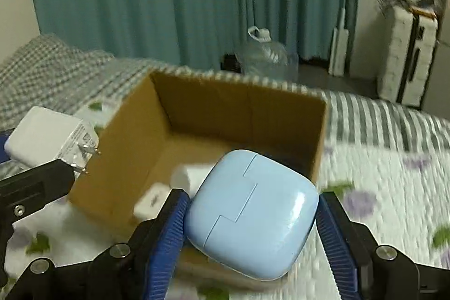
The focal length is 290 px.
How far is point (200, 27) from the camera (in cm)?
177.8
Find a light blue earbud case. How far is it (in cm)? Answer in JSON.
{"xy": [254, 214], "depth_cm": 10.1}
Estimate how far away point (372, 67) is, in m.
1.985
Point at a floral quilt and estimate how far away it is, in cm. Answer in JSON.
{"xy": [416, 220], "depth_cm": 27.8}
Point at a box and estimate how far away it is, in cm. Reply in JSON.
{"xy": [245, 112], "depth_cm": 34.4}
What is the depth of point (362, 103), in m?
0.457
